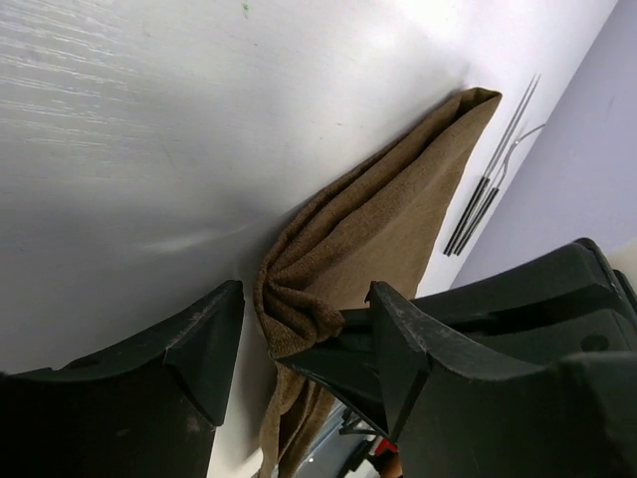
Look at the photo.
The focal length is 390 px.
* **the surface at (536,159) depth (mm):** 713
* **distance camera to the surface at (259,228) (mm):** 151
* **the surface at (110,181) camera depth (mm):** 92
